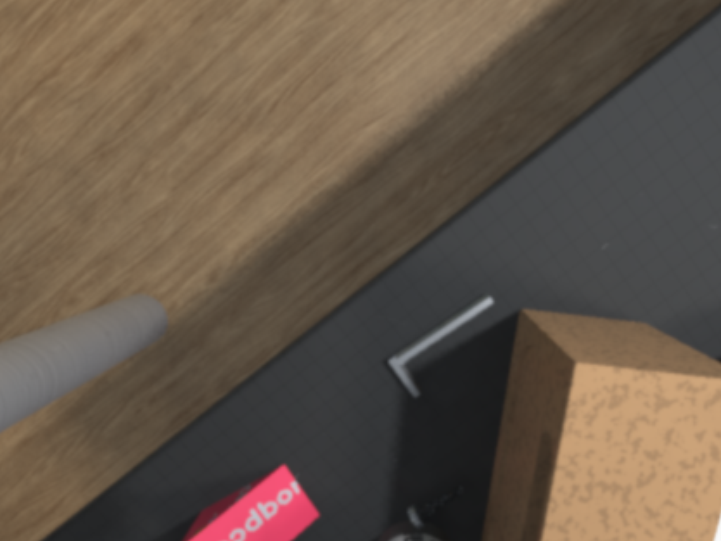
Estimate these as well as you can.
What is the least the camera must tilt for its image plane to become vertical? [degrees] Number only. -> 81
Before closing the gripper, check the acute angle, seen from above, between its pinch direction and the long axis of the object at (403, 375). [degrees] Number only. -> 34
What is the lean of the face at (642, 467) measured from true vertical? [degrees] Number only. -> 90
